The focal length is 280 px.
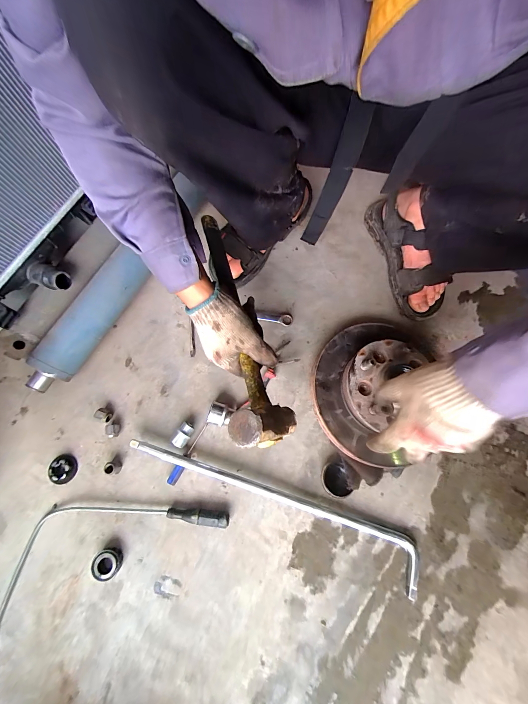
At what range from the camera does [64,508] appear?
1.534 ft

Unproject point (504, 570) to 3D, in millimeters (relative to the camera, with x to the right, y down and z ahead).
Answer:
(383, 348, 444)

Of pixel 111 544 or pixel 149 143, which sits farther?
pixel 111 544

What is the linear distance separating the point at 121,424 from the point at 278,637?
41.7cm

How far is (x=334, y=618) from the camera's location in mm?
427

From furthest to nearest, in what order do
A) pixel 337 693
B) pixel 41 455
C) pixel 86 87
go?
1. pixel 41 455
2. pixel 337 693
3. pixel 86 87

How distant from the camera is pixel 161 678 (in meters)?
0.408

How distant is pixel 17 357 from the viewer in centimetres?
49.4

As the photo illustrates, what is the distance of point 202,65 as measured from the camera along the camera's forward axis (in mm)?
177

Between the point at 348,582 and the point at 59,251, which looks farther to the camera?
the point at 59,251

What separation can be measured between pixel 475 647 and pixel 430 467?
0.252 m

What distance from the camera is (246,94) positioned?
20.4 cm

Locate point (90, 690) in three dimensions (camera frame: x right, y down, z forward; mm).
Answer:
(-252, 493, 405)

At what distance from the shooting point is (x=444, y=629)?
16.63 inches

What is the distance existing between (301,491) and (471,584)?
29.7 cm

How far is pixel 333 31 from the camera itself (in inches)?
6.32

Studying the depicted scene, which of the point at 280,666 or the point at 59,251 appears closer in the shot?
the point at 280,666

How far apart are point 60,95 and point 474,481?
74.7 cm

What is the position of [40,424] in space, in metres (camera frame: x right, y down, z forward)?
(-0.405, 0.132, 0.504)

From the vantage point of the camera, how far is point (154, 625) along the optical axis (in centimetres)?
42.7

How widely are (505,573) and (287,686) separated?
376 millimetres

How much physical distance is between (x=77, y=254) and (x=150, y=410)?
322mm

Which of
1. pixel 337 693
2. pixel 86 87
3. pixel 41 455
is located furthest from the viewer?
pixel 41 455
